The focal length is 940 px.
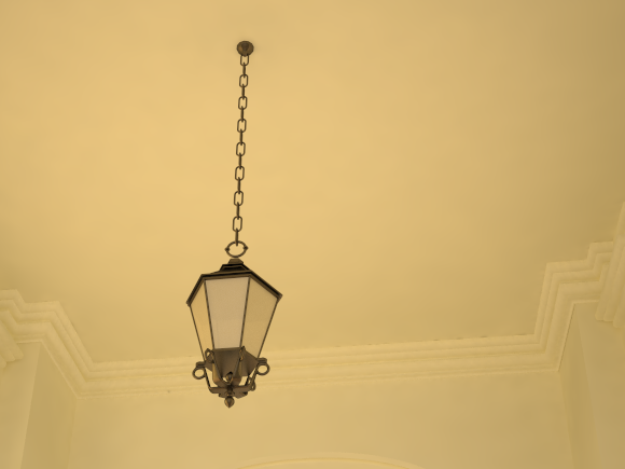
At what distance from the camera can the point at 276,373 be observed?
8.65 metres

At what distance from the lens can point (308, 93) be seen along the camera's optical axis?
6431 mm

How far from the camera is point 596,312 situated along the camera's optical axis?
7.60 meters

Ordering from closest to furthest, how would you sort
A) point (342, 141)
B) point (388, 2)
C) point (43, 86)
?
point (388, 2)
point (43, 86)
point (342, 141)

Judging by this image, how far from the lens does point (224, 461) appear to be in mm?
8239

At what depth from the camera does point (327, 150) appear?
6812mm

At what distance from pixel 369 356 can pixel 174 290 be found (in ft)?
6.26

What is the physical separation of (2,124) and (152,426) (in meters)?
3.24

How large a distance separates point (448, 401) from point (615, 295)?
1.84 metres

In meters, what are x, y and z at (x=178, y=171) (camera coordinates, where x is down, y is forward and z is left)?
(-0.44, 6.94, 0.96)

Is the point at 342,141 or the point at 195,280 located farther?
the point at 195,280

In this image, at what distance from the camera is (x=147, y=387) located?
875cm

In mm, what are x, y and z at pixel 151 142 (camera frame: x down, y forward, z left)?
(-619, 6724, 1115)

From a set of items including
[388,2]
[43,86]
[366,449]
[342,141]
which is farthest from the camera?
[366,449]

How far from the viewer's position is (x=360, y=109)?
6.54 m

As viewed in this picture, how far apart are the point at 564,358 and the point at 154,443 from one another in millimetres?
3701

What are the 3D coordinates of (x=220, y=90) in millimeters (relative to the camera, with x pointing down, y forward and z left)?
(-909, 6392, 602)

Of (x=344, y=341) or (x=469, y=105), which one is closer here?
(x=469, y=105)

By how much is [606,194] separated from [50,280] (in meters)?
4.40

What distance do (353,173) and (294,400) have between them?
8.32ft

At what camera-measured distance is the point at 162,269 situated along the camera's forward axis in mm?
7774

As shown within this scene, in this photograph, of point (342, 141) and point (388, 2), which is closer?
point (388, 2)

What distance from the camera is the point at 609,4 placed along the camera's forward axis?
5.99m
